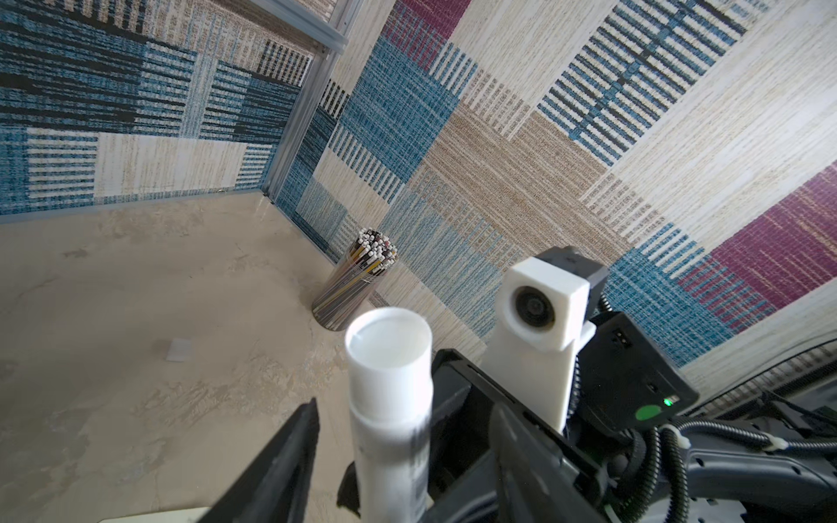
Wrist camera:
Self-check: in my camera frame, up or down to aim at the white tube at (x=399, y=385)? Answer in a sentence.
In my own camera frame, to point at the white tube at (x=399, y=385) I have to go up.
